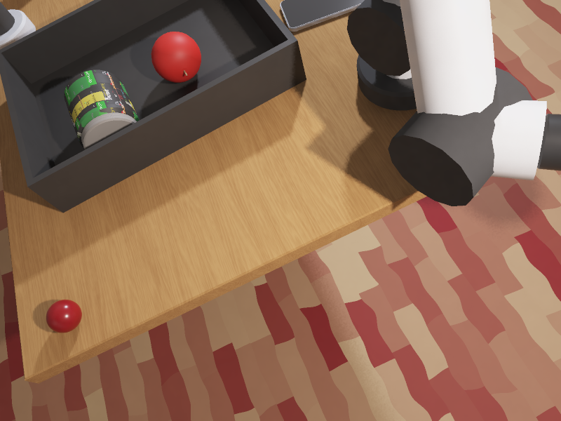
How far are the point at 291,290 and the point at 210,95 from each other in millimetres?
753

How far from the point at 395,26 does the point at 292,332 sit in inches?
34.73

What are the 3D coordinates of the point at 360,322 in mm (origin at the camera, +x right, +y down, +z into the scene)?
(203, 285, 1191)

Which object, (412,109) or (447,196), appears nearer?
(447,196)

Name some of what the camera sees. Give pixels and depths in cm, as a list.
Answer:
- ball (64, 316): 54.9 cm
- jar (98, 106): 62.2 cm

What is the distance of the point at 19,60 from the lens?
0.769 meters

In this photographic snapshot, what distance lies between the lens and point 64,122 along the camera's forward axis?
0.747 m

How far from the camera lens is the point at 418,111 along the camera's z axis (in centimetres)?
45.1

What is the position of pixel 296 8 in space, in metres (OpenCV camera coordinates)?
(0.025, -0.322, 0.746)

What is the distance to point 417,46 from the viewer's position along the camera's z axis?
1.352 ft

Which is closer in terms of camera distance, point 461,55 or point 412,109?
point 461,55

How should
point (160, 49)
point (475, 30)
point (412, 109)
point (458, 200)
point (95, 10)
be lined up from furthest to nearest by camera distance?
1. point (95, 10)
2. point (160, 49)
3. point (412, 109)
4. point (458, 200)
5. point (475, 30)

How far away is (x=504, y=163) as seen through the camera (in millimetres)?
423

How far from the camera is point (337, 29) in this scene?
71.7 cm

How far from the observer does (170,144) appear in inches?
25.93

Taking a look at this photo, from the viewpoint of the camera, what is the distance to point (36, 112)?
0.753 meters

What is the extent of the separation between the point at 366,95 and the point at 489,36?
241mm

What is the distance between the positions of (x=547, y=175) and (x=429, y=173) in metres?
0.997
